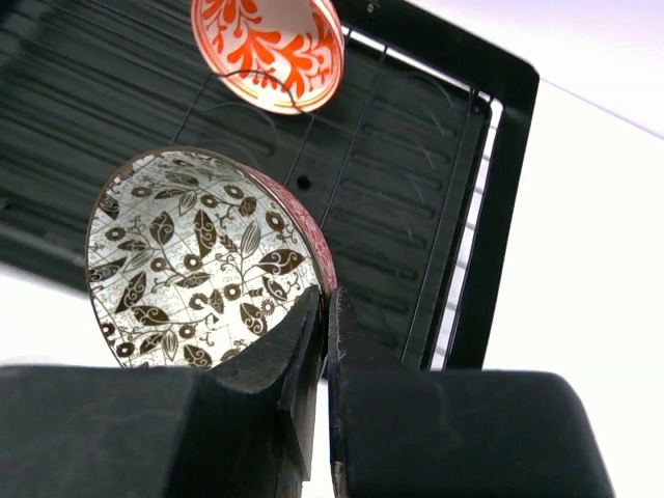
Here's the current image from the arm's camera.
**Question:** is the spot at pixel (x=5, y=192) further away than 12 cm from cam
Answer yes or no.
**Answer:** Yes

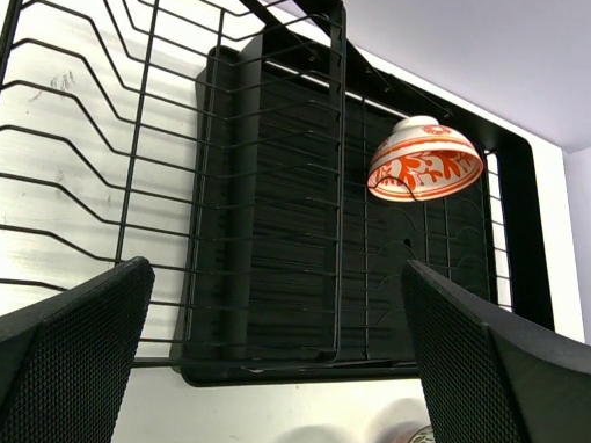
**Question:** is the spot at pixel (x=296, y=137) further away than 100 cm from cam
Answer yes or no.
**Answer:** No

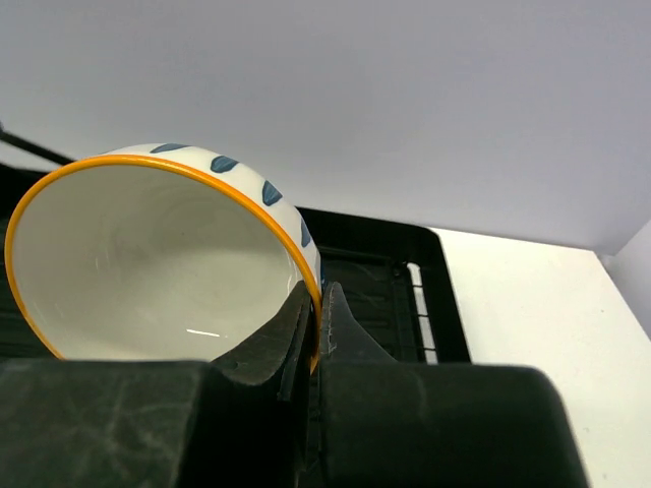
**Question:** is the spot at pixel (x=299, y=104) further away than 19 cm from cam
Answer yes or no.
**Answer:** Yes

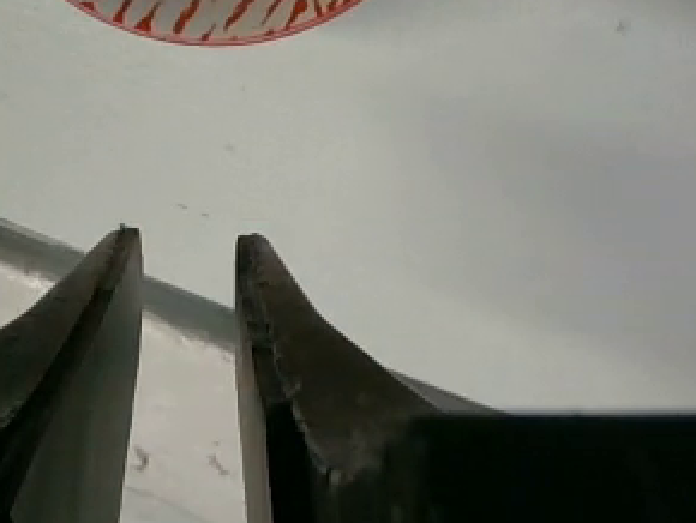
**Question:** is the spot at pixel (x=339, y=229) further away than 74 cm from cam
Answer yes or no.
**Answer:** No

